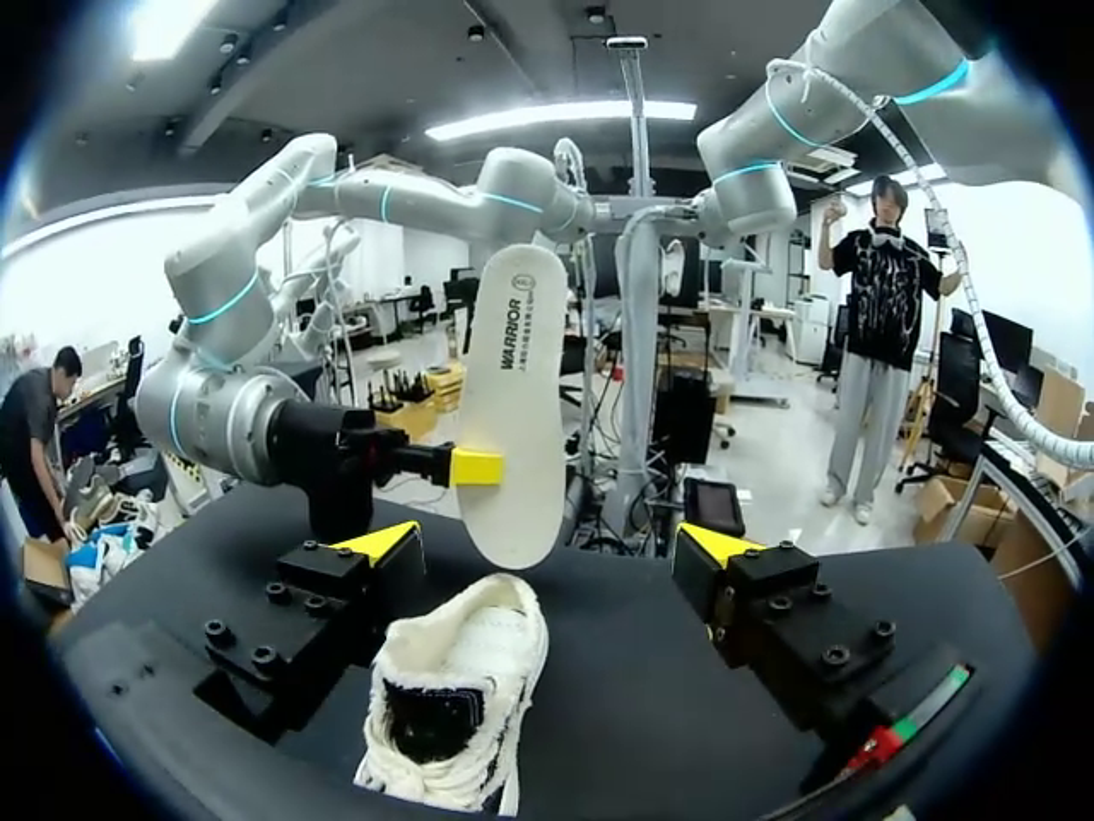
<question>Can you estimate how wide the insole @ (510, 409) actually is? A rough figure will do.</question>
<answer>about 7 cm</answer>
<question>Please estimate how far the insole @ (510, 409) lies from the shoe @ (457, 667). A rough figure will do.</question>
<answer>about 21 cm</answer>
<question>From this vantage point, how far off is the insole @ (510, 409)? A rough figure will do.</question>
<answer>about 26 cm</answer>
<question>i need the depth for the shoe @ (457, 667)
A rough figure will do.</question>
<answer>about 21 cm</answer>
